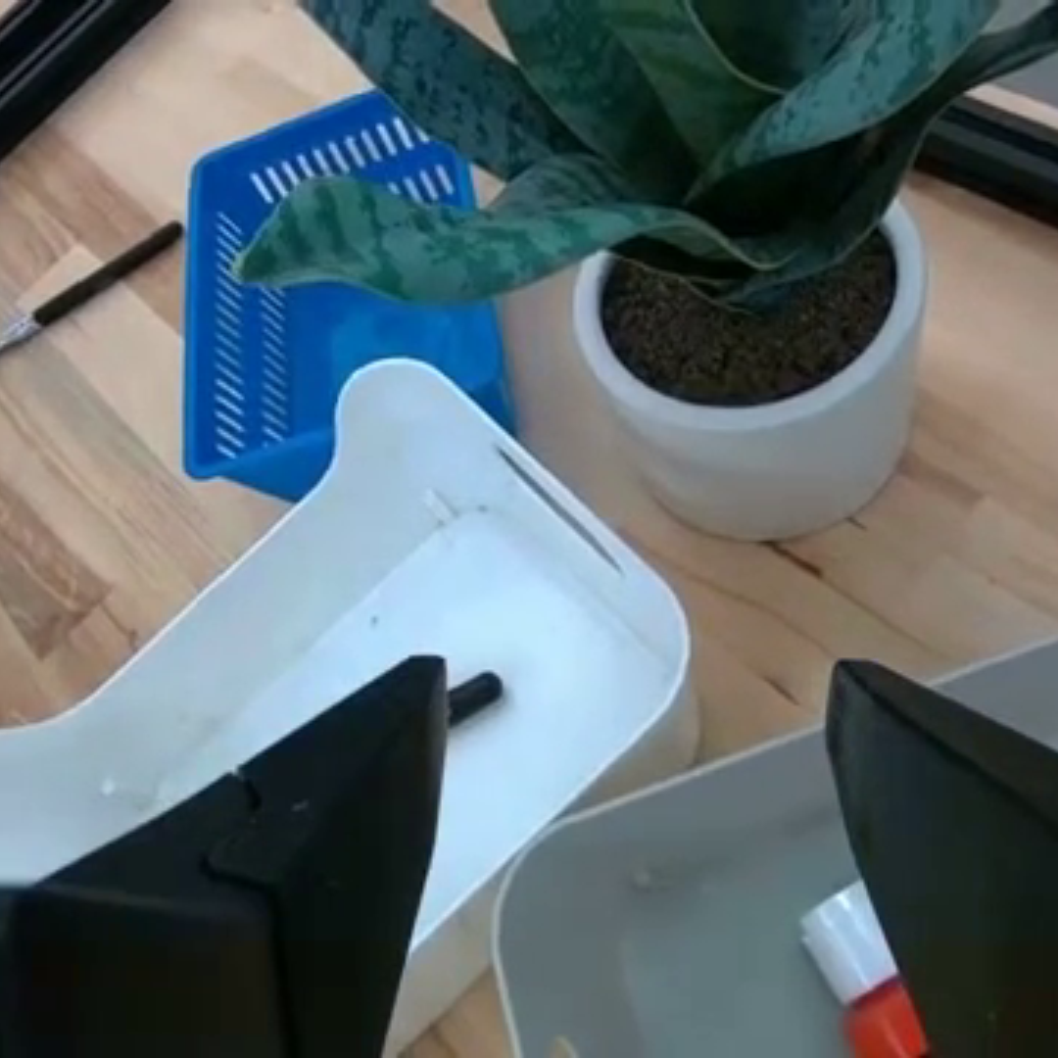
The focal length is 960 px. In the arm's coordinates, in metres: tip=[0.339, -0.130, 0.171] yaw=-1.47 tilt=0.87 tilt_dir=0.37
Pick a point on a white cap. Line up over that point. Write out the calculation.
White cap: pixel (847, 941)
Spot straight below the gripper: (784, 885)
Gap right in the image ≈ 0.015 m
Gap up in the image ≈ -0.017 m
Image right, in the arm's axes = (cos(yaw), sin(yaw)) = (cos(-1.47), sin(-1.47)) = (0.101, -0.995)
Image up, in the arm's axes = (-sin(yaw), cos(yaw)) = (0.995, 0.101)
Move = gap right × image right + gap up × image up = 0.015 × (0.101, -0.995) + (-0.017) × (0.995, 0.101) = (-0.015, -0.017) m
Goal = tip + move = (0.339, -0.130) + (-0.015, -0.017) = (0.324, -0.147) m
Distance to move = √((-0.015)² + (-0.017)²) = 0.023 m
Lined up to begin with (within 0.02 m)? 0.023 ≥ 0.02, so no
